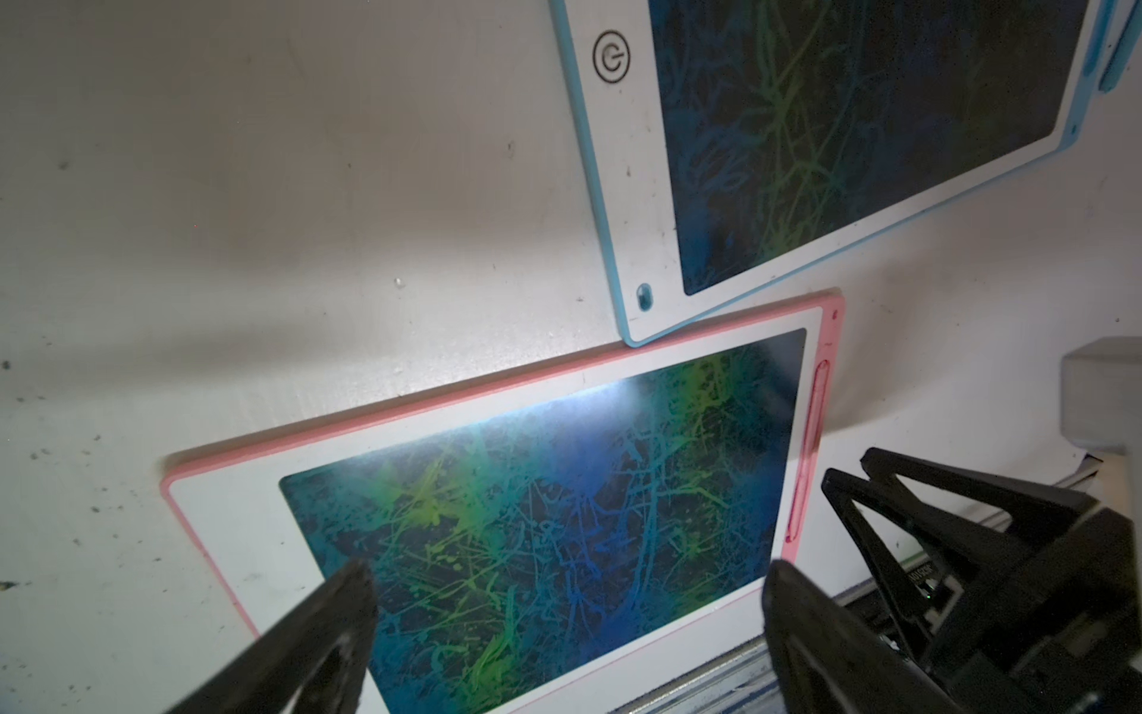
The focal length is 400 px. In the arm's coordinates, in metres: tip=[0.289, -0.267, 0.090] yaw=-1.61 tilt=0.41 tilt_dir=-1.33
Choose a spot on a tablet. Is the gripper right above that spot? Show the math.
Tablet: pixel (568, 507)
Where the gripper would land: (496, 426)
Gap right in the picture ≈ 0.032 m
Gap up in the picture ≈ -0.048 m
Picture right, in the arm's axes = (cos(yaw), sin(yaw)) = (cos(-1.61), sin(-1.61)) = (-0.039, -0.999)
Picture up, in the arm's axes = (-sin(yaw), cos(yaw)) = (0.999, -0.039)
Move = gap right × picture right + gap up × picture up = 0.032 × (-0.039, -0.999) + (-0.048) × (0.999, -0.039) = (-0.049, -0.030) m
Target = tip + move = (0.289, -0.267) + (-0.049, -0.030) = (0.240, -0.297) m
Length of the move = √((-0.049)² + (-0.030)²) = 0.057 m
Lined up (within 0.02 m)? 0.057 ≥ 0.02, so no
